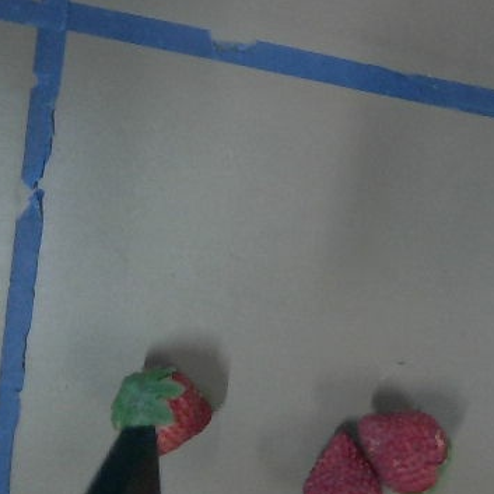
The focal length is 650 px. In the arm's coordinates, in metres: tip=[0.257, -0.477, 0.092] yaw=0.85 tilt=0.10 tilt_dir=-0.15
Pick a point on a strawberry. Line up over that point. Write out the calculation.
Strawberry: pixel (343, 490)
Going straight down, the gripper lands at: (322, 302)
Offset right in the picture ≈ 0.005 m
Offset up in the picture ≈ -0.068 m
Picture right, in the arm's axes = (cos(yaw), sin(yaw)) = (cos(0.85), sin(0.85)) = (0.660, 0.751)
Picture up, in the arm's axes = (-sin(yaw), cos(yaw)) = (-0.751, 0.660)
Move = offset right × picture right + offset up × picture up = 0.005 × (0.660, 0.751) + (-0.068) × (-0.751, 0.660) = (0.054, -0.041) m
Target = tip + move = (0.257, -0.477) + (0.054, -0.041) = (0.311, -0.518) m
Length of the move = √(0.054² + (-0.041)²) = 0.068 m
Already lined up (within 0.02 m)? 0.068 ≥ 0.02, so no
